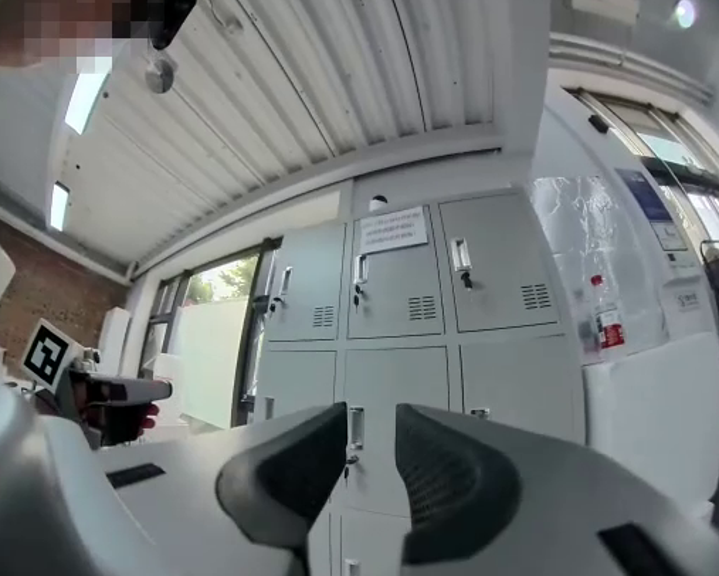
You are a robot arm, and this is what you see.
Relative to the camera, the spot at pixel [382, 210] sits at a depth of seventy-two centimetres.
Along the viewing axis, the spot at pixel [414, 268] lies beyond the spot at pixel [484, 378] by eighteen centimetres.
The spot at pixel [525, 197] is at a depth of fifty-four centimetres.
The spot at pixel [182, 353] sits two hundred thirteen centimetres from the camera.
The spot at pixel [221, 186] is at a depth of one hundred eighty-two centimetres.
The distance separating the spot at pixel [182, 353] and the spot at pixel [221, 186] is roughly two hundred centimetres.
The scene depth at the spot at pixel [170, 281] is two hundred eighty-nine centimetres.
